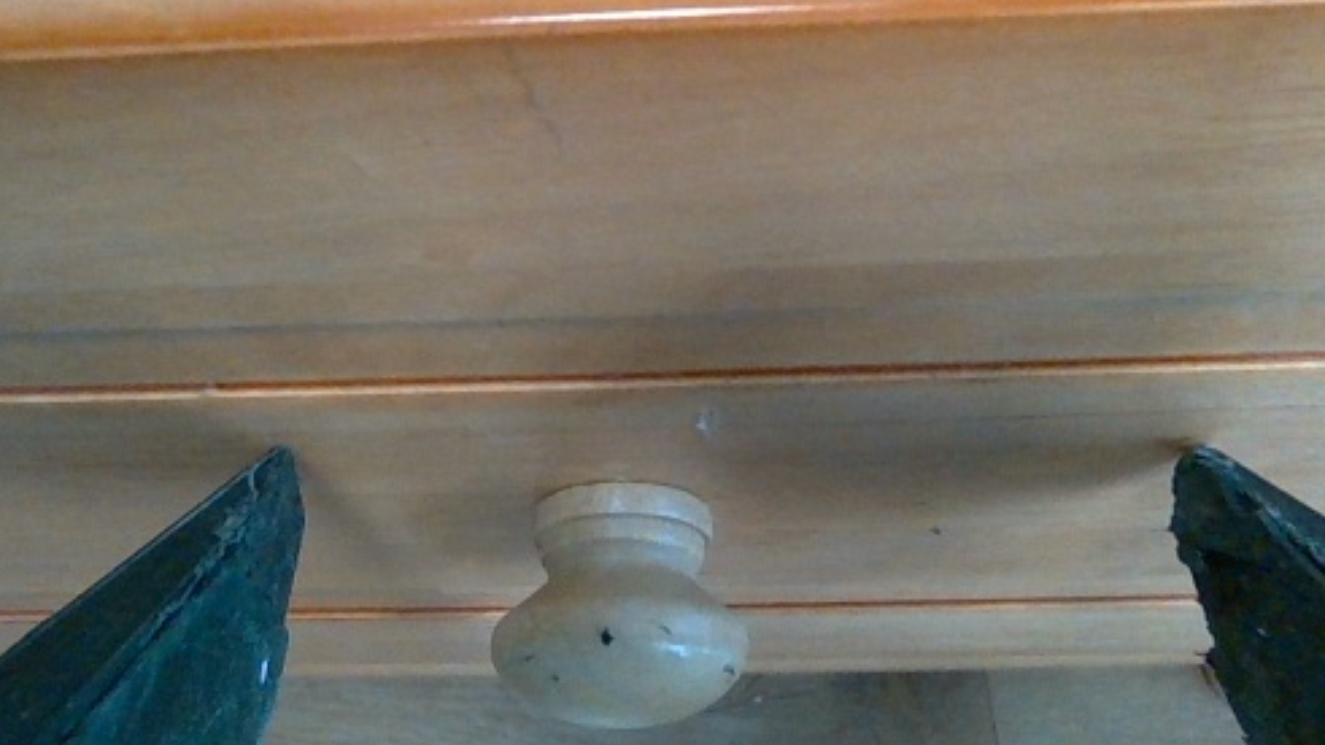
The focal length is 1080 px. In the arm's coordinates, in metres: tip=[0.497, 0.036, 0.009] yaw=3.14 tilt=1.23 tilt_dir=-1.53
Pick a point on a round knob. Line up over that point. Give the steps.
Round knob: at (622, 646)
Spot straight below the gripper: (717, 475)
Gap right in the image ≈ -0.009 m
Gap up in the image ≈ -0.016 m
Image right, in the arm's axes = (cos(yaw), sin(yaw)) = (cos(3.14), sin(3.14)) = (-1.000, 0.002)
Image up, in the arm's axes = (-sin(yaw), cos(yaw)) = (-0.002, -1.000)
Move = gap right × image right + gap up × image up = -0.009 × (-1.000, 0.002) + (-0.016) × (-0.002, -1.000) = (0.009, 0.016) m
Goal = tip + move = (0.497, 0.036) + (0.009, 0.016) = (0.506, 0.052) m
Distance to move = √(0.009² + 0.016²) = 0.018 m
Lined up before moving (within 0.02 m)? 0.018 < 0.02, so yes
